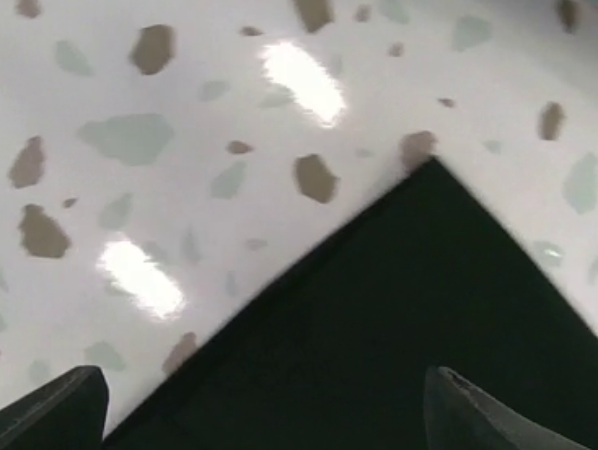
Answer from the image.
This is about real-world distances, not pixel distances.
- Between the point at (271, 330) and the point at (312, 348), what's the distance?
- 1.7 cm
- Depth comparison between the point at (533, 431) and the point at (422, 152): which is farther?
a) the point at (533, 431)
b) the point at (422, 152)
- b
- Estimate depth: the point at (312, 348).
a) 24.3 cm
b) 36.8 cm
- a
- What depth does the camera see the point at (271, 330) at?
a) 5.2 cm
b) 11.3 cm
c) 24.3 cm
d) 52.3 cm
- c
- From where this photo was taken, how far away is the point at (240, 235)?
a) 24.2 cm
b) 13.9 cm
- a
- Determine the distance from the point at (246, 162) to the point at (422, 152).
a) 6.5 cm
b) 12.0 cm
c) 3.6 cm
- a
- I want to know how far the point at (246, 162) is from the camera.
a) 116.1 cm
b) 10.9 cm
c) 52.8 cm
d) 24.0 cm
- d
